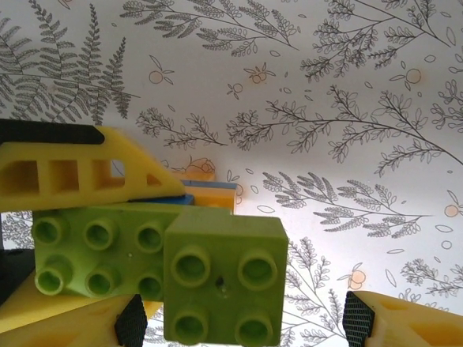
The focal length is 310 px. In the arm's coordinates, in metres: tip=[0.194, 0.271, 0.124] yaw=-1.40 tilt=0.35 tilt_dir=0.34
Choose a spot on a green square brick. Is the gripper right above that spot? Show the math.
Green square brick: at (224, 277)
Where the gripper would land: (244, 307)
Error right in the picture ≈ -0.005 m
Error up in the picture ≈ 0.015 m
Picture right, in the arm's axes = (cos(yaw), sin(yaw)) = (cos(-1.40), sin(-1.40)) = (0.170, -0.985)
Picture up, in the arm's axes = (-sin(yaw), cos(yaw)) = (0.985, 0.170)
Move = error right * picture right + error up * picture up = -0.005 * (0.170, -0.985) + 0.015 * (0.985, 0.170) = (0.014, 0.007) m
Target = tip + move = (0.194, 0.271) + (0.014, 0.007) = (0.208, 0.278) m
Distance to move = sqrt(0.014^2 + 0.007^2) = 0.016 m
Lined up (within 0.02 m)? 0.016 < 0.02, so yes
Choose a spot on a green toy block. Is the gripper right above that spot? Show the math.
Green toy block: at (96, 249)
Where the gripper would land: (244, 307)
Error right in the picture ≈ -0.045 m
Error up in the picture ≈ 0.018 m
Picture right, in the arm's axes = (cos(yaw), sin(yaw)) = (cos(-1.40), sin(-1.40)) = (0.170, -0.985)
Picture up, in the arm's axes = (-sin(yaw), cos(yaw)) = (0.985, 0.170)
Move = error right * picture right + error up * picture up = -0.045 * (0.170, -0.985) + 0.018 * (0.985, 0.170) = (0.010, 0.047) m
Target = tip + move = (0.194, 0.271) + (0.010, 0.047) = (0.204, 0.318) m
Distance to move = sqrt(0.010^2 + 0.047^2) = 0.048 m
Lined up (within 0.02 m)? 0.048 >= 0.02, so no
